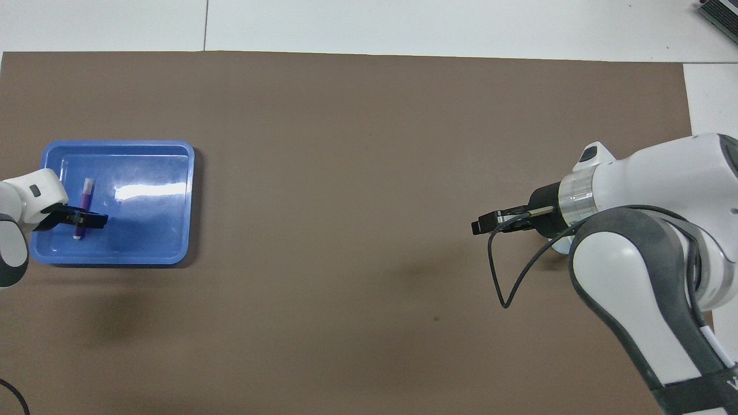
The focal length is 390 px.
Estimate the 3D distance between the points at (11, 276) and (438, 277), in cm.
73.3
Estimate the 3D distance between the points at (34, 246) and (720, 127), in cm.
155.4
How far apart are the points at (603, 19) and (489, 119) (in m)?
0.387
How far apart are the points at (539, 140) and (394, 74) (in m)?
0.370
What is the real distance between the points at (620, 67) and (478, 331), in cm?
70.3
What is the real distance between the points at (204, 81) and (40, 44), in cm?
40.4
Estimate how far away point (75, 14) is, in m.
0.948
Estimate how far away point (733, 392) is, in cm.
29.1
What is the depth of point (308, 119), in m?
0.915
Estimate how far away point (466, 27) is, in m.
0.949
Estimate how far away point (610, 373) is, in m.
0.831
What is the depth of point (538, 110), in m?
0.925
